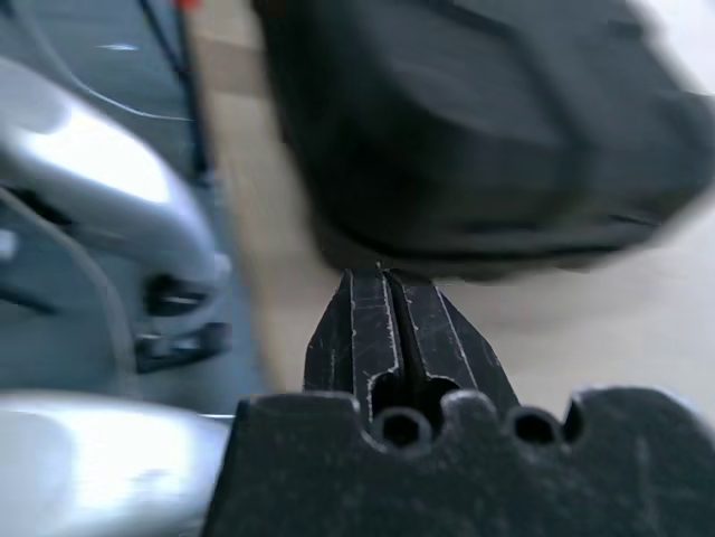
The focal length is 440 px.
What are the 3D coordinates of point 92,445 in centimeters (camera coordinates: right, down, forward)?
(-17.3, 11.9, 28.7)

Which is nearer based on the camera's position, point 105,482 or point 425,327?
point 425,327

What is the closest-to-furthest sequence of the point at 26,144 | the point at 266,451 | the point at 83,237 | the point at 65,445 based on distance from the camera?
the point at 266,451 → the point at 65,445 → the point at 26,144 → the point at 83,237

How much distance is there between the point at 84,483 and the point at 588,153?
0.324 meters

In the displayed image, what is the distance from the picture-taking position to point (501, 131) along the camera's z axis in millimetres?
121

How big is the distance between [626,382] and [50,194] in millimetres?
419

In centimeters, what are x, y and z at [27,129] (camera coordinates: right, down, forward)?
(-24.8, -10.3, 33.0)

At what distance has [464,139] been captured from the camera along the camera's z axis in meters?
0.117

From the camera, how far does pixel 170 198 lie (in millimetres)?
445

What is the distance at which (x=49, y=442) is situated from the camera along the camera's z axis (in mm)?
261

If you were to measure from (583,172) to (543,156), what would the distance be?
17 mm

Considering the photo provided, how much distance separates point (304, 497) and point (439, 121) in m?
0.097

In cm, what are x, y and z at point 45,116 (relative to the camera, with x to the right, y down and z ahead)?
(-24.4, -11.7, 34.4)

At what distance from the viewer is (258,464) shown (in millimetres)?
54

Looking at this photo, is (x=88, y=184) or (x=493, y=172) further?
(x=88, y=184)

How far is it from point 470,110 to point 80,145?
35.9cm

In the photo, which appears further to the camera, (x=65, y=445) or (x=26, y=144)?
(x=26, y=144)

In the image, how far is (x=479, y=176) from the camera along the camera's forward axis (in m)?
0.122

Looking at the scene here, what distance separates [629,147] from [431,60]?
70 millimetres

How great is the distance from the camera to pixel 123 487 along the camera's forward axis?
28.4 centimetres

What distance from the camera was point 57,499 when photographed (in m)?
0.248

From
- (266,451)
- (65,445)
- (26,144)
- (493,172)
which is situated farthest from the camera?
(26,144)

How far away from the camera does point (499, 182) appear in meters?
0.125
